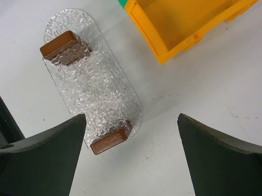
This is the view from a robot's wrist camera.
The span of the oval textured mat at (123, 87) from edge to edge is 14 cm.
